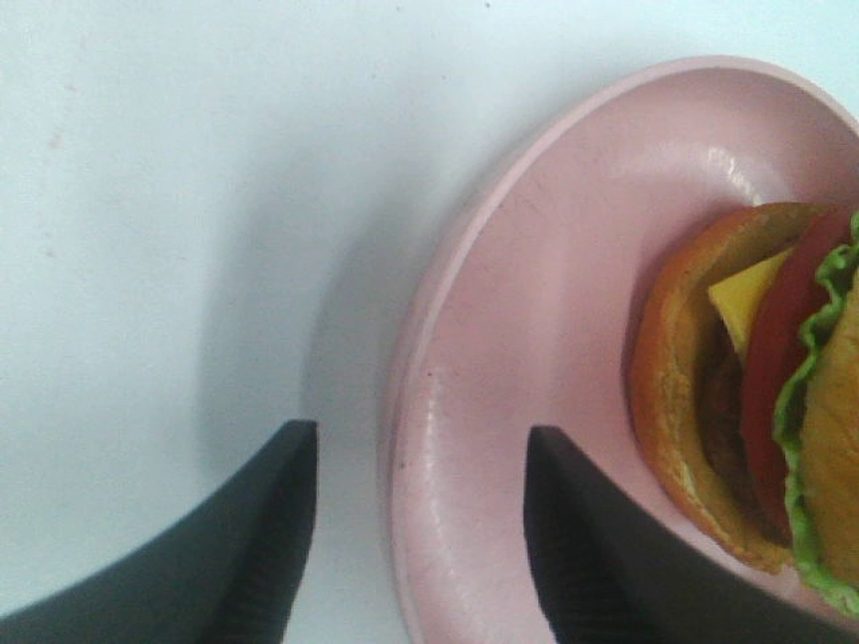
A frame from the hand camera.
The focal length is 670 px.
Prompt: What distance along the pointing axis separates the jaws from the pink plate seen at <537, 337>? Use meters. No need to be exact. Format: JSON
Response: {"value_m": 0.06}

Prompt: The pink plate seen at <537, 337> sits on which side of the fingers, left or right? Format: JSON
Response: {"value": "right"}

